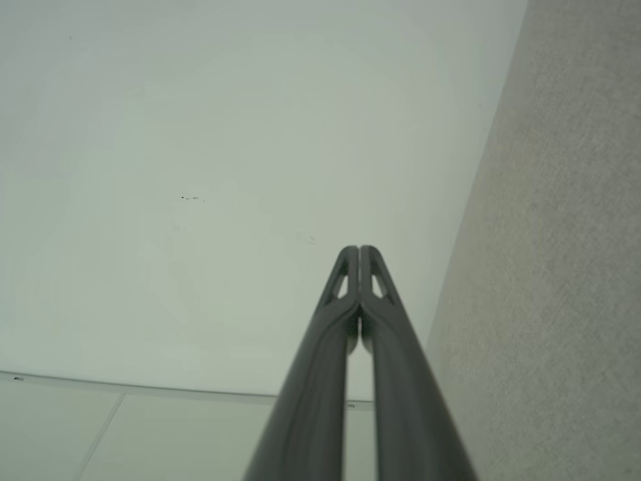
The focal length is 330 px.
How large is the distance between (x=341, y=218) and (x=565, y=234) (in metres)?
0.480

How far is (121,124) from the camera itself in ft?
1.924

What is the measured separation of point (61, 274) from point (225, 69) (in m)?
0.598

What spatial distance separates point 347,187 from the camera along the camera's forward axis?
61.8cm

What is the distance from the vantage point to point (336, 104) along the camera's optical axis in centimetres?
53.8

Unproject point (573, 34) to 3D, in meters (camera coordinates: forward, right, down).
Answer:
(0.190, 0.166, -0.136)

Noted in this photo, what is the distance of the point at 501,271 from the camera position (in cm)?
27.6

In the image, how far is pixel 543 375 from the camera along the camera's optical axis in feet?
0.663

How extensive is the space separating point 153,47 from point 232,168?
0.696 feet

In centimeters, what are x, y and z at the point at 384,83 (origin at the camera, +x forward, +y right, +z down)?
(51.1, 10.2, -25.1)

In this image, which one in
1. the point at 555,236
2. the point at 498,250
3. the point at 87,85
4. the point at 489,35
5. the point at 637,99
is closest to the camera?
the point at 637,99

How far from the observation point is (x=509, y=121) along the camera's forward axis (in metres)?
0.280

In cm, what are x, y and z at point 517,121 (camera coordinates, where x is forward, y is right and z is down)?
(26.1, 16.9, -10.3)

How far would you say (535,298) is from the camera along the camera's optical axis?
218 millimetres

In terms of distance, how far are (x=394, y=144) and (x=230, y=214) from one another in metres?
0.338

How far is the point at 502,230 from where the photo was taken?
27.8 cm

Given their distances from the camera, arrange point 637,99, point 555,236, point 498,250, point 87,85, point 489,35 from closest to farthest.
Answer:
point 637,99
point 555,236
point 498,250
point 489,35
point 87,85

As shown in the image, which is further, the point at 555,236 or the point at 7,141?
the point at 7,141

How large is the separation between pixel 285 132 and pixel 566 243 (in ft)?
1.579

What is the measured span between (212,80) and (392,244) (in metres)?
0.440

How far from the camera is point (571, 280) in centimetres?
18.1

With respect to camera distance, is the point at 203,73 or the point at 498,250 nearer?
the point at 498,250
